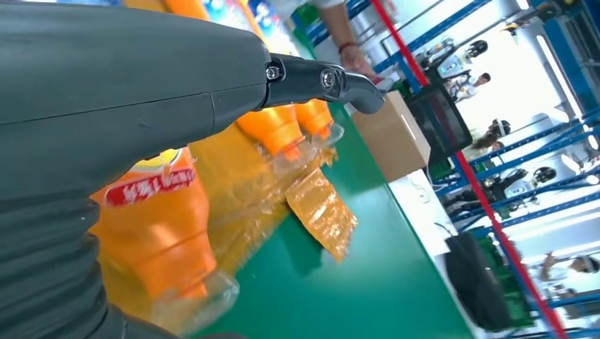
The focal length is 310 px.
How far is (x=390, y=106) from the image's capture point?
0.839 meters

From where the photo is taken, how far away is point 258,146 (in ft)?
1.477
